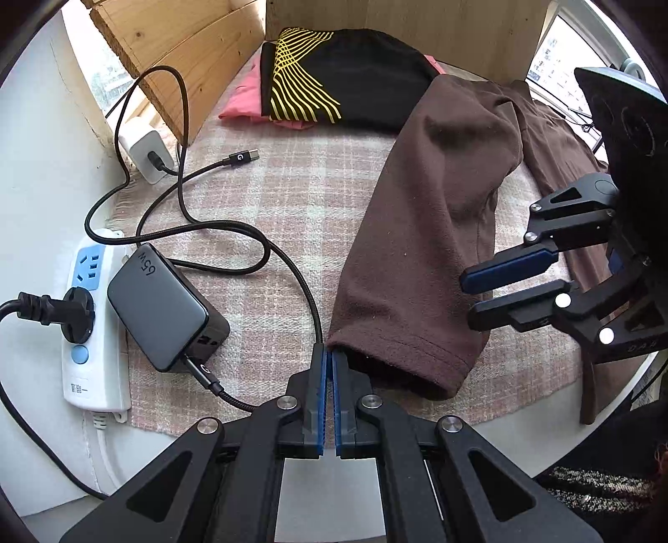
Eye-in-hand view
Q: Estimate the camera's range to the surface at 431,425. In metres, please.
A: 0.069
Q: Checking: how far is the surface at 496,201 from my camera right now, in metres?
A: 0.185
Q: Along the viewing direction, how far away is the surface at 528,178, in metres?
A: 0.225
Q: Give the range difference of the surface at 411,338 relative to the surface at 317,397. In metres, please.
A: 0.034
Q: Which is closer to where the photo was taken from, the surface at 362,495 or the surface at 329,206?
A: surface at 362,495
